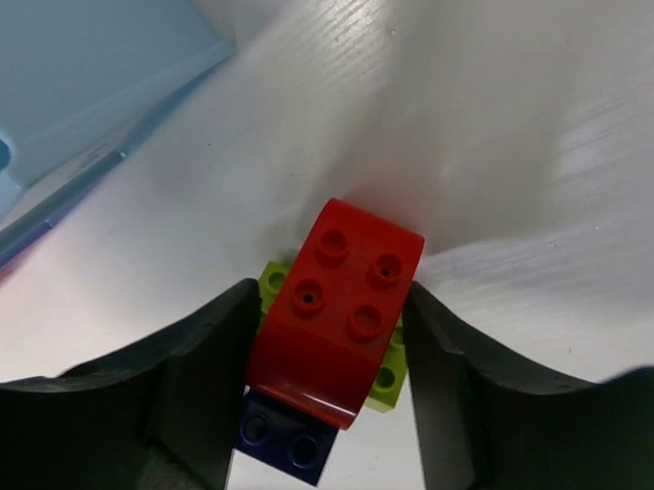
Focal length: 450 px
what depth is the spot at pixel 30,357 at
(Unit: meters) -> 0.344 meters
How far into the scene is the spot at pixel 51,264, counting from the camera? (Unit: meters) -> 0.247 meters
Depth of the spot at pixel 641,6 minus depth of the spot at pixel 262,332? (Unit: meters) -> -0.030 meters
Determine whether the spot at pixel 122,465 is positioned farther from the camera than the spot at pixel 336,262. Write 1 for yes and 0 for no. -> 0
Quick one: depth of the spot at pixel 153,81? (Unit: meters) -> 0.104 meters
